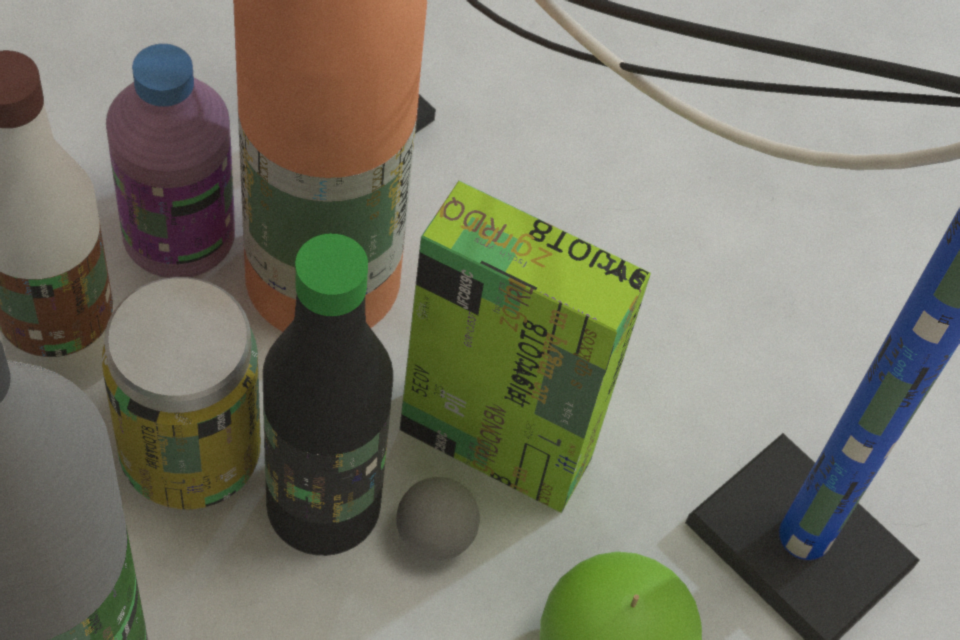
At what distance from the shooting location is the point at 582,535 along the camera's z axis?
929mm

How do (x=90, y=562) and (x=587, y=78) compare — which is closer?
(x=90, y=562)

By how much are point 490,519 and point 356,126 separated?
9.24 inches

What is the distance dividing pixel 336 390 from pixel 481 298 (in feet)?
0.27

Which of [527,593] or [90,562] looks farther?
[527,593]

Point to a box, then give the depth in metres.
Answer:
[515, 343], 0.823 metres

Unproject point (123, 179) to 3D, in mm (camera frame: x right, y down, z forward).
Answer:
(-187, -74, 923)

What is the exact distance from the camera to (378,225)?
35.29 inches

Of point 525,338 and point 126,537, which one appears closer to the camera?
point 126,537

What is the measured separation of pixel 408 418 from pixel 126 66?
0.30 meters

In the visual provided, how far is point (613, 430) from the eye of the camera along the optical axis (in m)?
0.96

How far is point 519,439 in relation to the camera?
2.931ft

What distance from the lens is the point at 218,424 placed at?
0.84 metres

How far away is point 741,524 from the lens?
0.92m

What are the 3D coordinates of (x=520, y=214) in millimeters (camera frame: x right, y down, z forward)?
(18, -48, 802)

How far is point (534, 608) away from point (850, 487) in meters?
0.17

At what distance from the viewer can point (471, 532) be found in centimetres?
89.2

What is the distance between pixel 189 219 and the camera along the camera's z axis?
0.94 m
